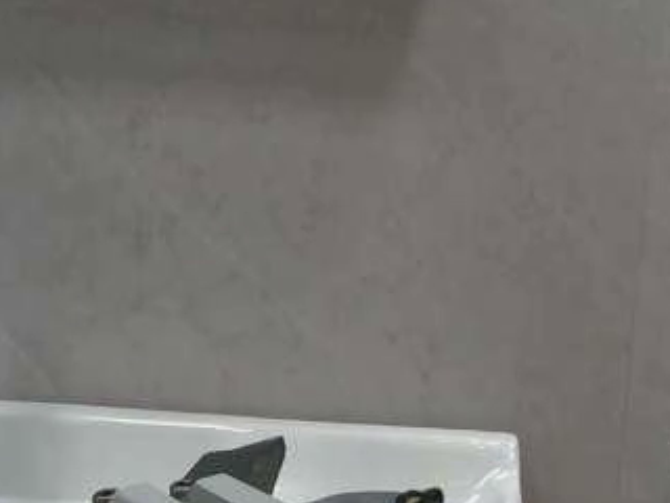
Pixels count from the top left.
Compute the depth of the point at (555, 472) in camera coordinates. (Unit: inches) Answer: 24.5
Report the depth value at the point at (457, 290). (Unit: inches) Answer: 24.2
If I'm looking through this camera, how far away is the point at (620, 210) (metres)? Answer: 0.595
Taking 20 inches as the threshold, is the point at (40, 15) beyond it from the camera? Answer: yes
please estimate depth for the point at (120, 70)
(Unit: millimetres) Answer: 625
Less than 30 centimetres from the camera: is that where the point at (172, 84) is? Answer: no
